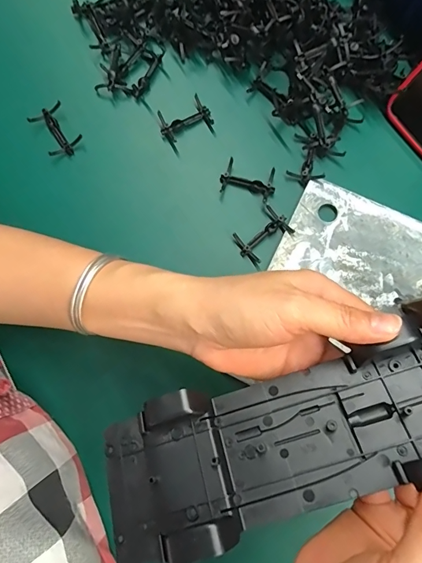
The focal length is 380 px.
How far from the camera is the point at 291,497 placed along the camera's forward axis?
19.5 centimetres

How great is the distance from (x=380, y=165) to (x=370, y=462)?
0.918 feet

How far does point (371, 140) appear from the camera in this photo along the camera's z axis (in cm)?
36.7

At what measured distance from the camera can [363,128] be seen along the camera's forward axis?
36.6cm

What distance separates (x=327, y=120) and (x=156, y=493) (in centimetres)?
34.1

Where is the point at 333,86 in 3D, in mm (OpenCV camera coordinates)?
(113, -179, 350)

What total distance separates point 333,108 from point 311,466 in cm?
30.6

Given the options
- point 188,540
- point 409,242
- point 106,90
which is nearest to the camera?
point 188,540

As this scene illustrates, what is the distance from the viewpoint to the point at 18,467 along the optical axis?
8.42 inches

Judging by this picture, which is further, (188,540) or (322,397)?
(322,397)

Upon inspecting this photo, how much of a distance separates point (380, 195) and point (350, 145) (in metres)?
0.056

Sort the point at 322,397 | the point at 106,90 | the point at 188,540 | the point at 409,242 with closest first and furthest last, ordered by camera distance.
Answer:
1. the point at 188,540
2. the point at 322,397
3. the point at 409,242
4. the point at 106,90

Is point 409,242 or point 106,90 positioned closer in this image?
point 409,242

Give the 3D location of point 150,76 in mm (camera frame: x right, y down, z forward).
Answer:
(-60, -202, 376)

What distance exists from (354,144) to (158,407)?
304 millimetres

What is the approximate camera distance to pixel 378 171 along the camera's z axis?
1.206 ft

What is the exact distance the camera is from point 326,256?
0.337 metres

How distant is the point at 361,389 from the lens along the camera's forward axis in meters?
0.210

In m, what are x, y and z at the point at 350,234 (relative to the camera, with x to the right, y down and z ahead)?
(0.125, -0.042, 0.342)

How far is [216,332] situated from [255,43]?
317 mm

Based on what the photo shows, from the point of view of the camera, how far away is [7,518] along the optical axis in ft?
0.619

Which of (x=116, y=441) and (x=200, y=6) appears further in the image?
(x=200, y=6)

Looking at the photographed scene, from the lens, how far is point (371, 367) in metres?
0.214
